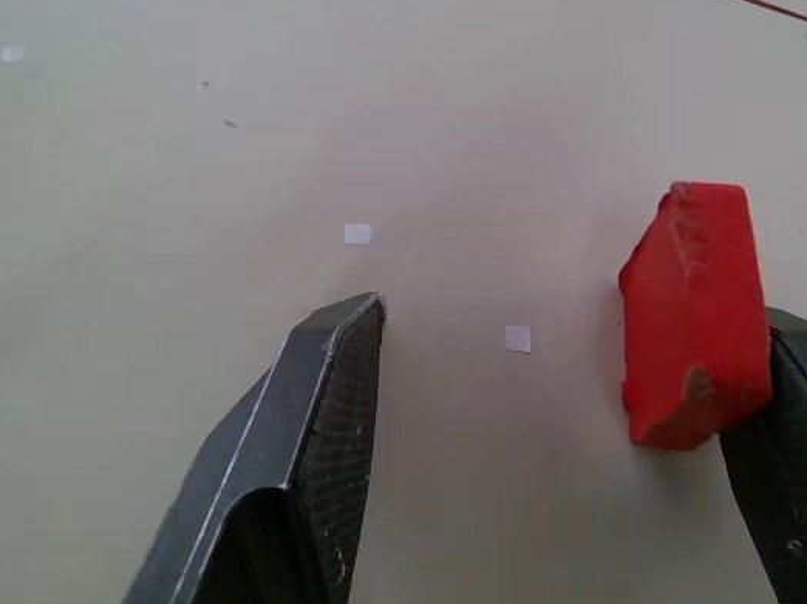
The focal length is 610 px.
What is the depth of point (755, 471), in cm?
7.8
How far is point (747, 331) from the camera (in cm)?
7.3
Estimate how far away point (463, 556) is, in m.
0.09
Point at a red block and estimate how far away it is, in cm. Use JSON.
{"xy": [696, 309], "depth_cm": 7.5}
